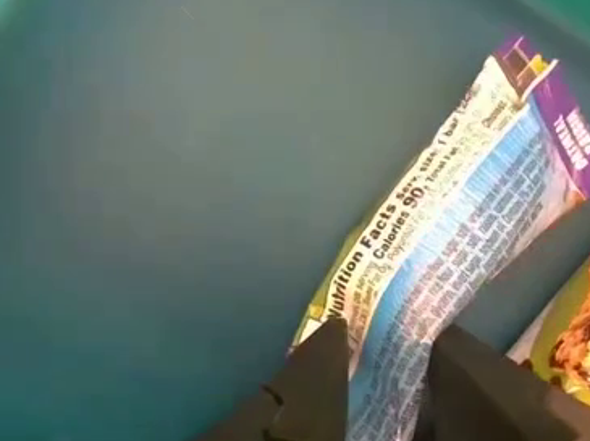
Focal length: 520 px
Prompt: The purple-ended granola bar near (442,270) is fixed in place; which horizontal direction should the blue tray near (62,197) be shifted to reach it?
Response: right

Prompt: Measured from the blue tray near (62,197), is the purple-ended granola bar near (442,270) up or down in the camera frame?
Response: down

